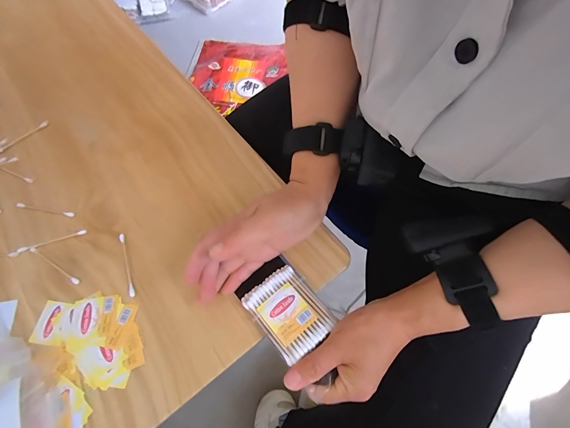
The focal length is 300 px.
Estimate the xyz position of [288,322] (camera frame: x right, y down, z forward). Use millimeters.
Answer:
(3, 98, 270)

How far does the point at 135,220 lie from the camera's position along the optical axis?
0.34 m

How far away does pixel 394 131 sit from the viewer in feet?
0.69

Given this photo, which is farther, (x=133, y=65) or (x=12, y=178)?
(x=133, y=65)

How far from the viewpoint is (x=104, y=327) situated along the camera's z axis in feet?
0.93

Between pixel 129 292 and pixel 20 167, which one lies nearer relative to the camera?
pixel 129 292

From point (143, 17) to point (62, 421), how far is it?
1.56 metres

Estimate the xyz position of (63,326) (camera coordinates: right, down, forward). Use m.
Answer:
(-0.214, 0.109, 0.287)

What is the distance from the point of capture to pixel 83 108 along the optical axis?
0.42m

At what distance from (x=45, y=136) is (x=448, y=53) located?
1.562 feet

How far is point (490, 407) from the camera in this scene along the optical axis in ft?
0.97

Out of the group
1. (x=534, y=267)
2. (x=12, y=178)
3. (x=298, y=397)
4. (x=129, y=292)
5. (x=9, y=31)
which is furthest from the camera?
(x=298, y=397)

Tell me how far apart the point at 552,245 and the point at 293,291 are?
0.20 m

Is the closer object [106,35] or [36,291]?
[36,291]

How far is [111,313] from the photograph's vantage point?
29.1 cm

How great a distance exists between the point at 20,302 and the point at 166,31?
136.3 centimetres

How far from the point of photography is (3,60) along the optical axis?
473mm

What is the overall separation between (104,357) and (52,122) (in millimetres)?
332

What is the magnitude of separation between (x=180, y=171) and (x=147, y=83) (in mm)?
172

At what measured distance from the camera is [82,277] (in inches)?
12.16

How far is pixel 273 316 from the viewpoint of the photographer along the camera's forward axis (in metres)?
0.27

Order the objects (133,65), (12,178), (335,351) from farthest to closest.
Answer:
(133,65) > (12,178) > (335,351)

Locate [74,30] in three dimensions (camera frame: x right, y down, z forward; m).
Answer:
(-0.365, -0.318, 0.515)
